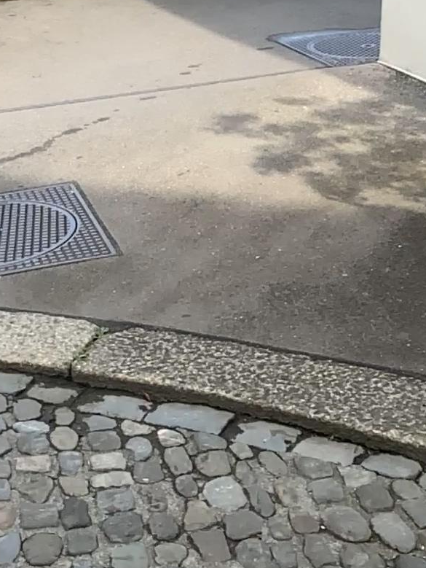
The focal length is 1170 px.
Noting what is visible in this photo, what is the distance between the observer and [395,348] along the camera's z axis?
131 inches

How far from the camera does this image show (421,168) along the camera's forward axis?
4.68 metres

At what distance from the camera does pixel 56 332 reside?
3561 millimetres

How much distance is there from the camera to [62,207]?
4467 mm

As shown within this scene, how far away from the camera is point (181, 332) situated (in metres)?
3.50

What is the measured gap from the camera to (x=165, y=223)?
4.26m

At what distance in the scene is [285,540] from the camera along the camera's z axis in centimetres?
261

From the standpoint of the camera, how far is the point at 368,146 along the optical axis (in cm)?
496

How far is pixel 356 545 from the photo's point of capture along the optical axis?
2.59m
